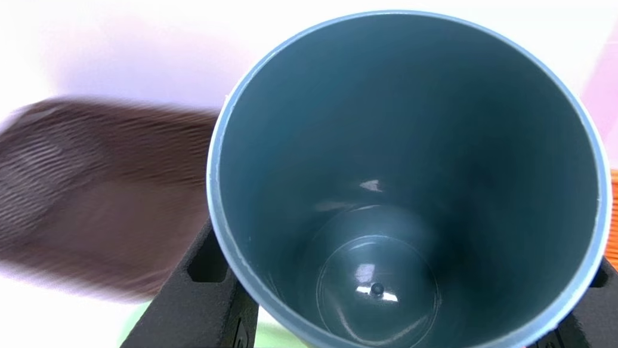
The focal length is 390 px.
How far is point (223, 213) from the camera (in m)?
0.07
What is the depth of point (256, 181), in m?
0.10
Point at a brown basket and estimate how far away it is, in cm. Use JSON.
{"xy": [82, 190], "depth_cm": 48.1}
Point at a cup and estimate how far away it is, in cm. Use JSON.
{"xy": [407, 185], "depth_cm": 14.5}
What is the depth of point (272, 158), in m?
0.10
